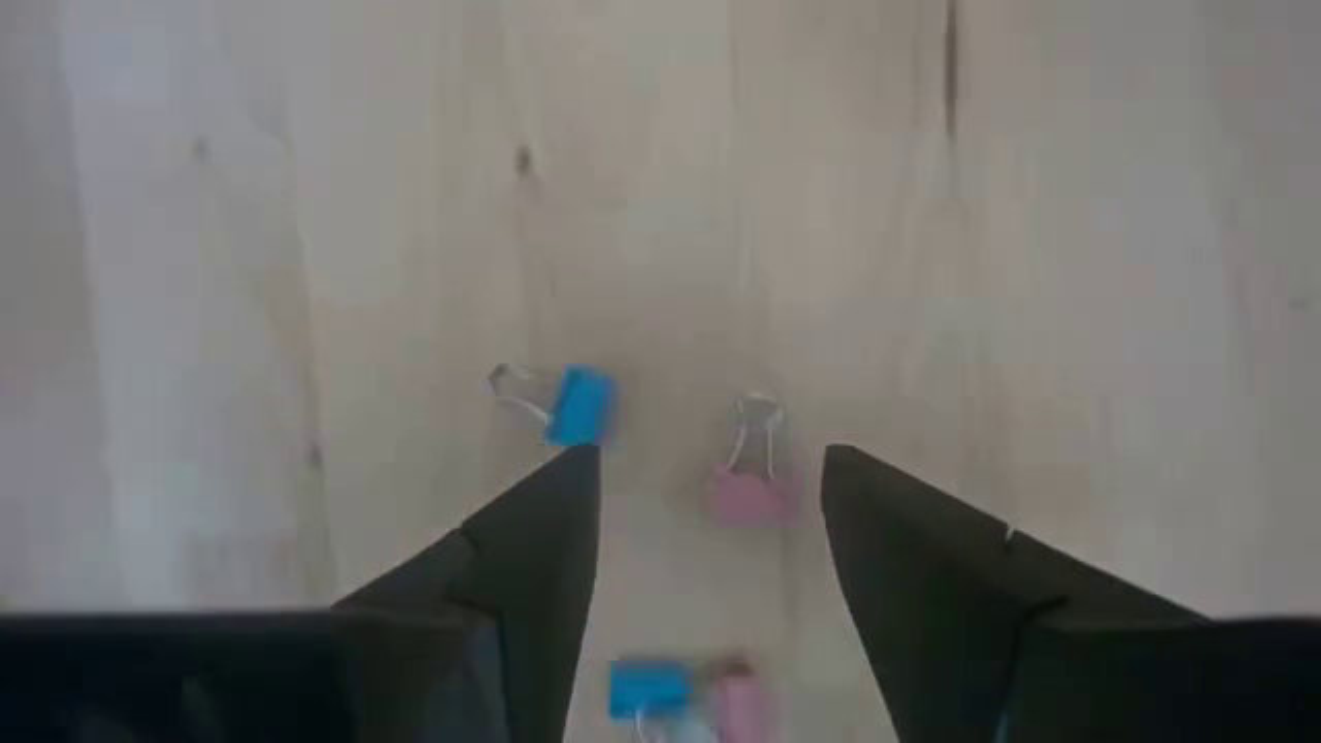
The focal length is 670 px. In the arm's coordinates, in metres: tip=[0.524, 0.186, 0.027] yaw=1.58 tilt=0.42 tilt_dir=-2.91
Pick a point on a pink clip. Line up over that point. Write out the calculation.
Pink clip: at (748, 492)
Where the gripper would land: (724, 473)
Gap right in the picture: about 0.005 m
Gap up in the picture: about -0.003 m
Picture right, in the arm's axes = (cos(yaw), sin(yaw)) = (cos(1.58), sin(1.58)) = (-0.009, 1.000)
Picture up, in the arm's axes = (-sin(yaw), cos(yaw)) = (-1.000, -0.009)
Move = gap right * picture right + gap up * picture up = 0.005 * (-0.009, 1.000) + (-0.003) * (-1.000, -0.009) = (0.003, 0.005) m
New position = tip + move = (0.524, 0.186) + (0.003, 0.005) = (0.527, 0.191) m
Distance to move = sqrt(0.003^2 + 0.005^2) = 0.006 m
Lined up before moving (within 0.02 m)? 0.006 < 0.02, so yes
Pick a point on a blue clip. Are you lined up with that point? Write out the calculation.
Blue clip: at (578, 403)
Where the gripper would land: (724, 473)
Gap right in the picture: about -0.029 m
Gap up in the picture: about 0.014 m
Picture right, in the arm's axes = (cos(yaw), sin(yaw)) = (cos(1.58), sin(1.58)) = (-0.009, 1.000)
Picture up, in the arm's axes = (-sin(yaw), cos(yaw)) = (-1.000, -0.009)
Move = gap right * picture right + gap up * picture up = -0.029 * (-0.009, 1.000) + 0.014 * (-1.000, -0.009) = (-0.014, -0.029) m
New position = tip + move = (0.524, 0.186) + (-0.014, -0.029) = (0.510, 0.157) m
Distance to move = sqrt((-0.014)^2 + (-0.029)^2) = 0.032 m
Lined up (within 0.02 m)? 0.032 >= 0.02, so no
